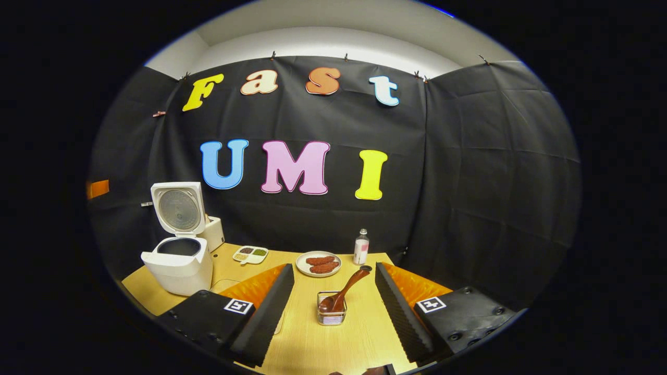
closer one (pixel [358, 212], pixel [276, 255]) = pixel [276, 255]
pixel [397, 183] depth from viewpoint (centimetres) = 91.2
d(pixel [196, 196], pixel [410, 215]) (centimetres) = 111.5
